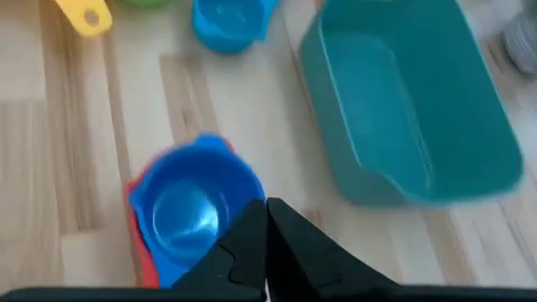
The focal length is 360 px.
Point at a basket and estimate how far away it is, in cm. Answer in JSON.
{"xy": [409, 106], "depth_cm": 37.8}
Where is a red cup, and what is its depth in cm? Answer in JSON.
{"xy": [146, 262], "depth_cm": 20.3}
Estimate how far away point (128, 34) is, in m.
0.31
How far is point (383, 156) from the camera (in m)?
0.35
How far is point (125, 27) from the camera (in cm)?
30.8
